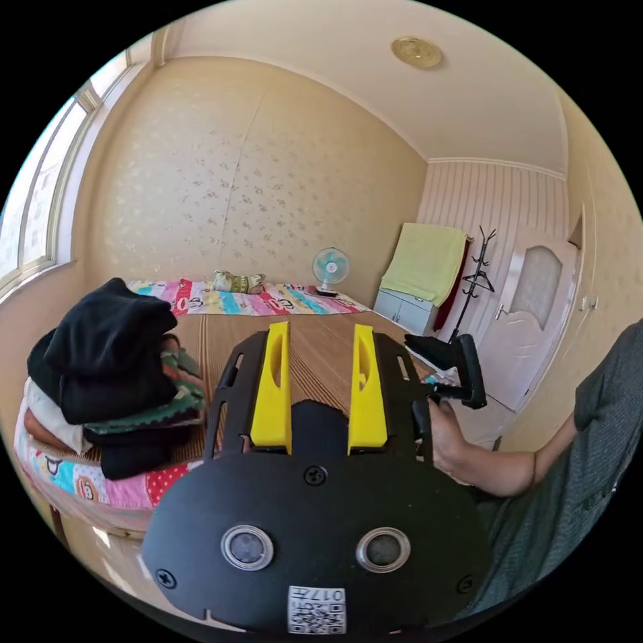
Prompt: What's the distance to point (483,264) from the camera position, in metres? Digits only.
Response: 2.11

Prompt: What's the distance to point (221,309) from the camera position, in metres? Digits only.
Response: 1.38

Prompt: What's the distance to point (302,183) from the camera position, in metres? Digits only.
Response: 2.02

Prompt: What's the distance to point (203,323) from the camera position, in metres? Digits only.
Response: 1.11

Prompt: What's the distance to point (387,493) from the camera position, in metres? Digits only.
Response: 0.04

Prompt: What's the distance to point (295,300) from the camera position, in metres? Digits only.
Response: 1.96

